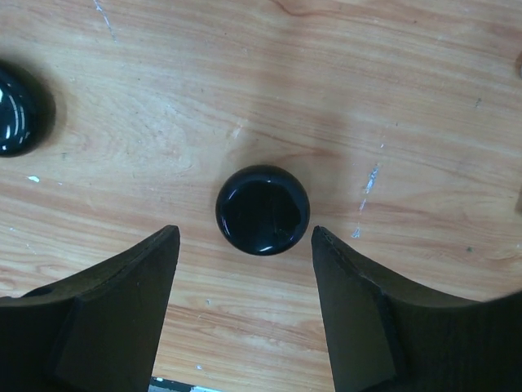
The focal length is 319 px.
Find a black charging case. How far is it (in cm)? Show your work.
Location: (263, 210)
Opposite edges: (215, 210), (309, 210)
Size in the image = 309 - 215 = 94 px
Physical size ≈ 4.8 cm
Depth = focal length × physical size / size in the image = 319 × 4.8 / 94 = 16.3 cm
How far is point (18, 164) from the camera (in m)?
0.181
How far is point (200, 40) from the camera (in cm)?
15.2
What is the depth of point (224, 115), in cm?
16.3
